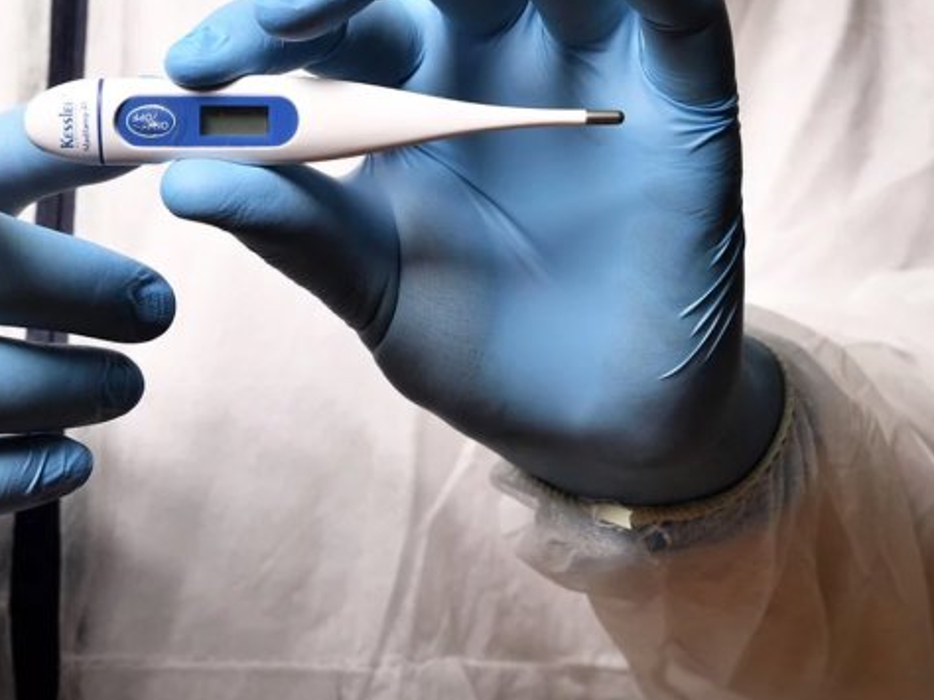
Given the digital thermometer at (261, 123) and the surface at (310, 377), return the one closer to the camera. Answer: the digital thermometer at (261, 123)
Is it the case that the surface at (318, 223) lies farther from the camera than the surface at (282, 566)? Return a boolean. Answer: false
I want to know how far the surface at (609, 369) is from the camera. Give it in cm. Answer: approximately 46.1 centimetres
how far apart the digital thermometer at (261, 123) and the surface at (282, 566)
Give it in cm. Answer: approximately 15.4 centimetres
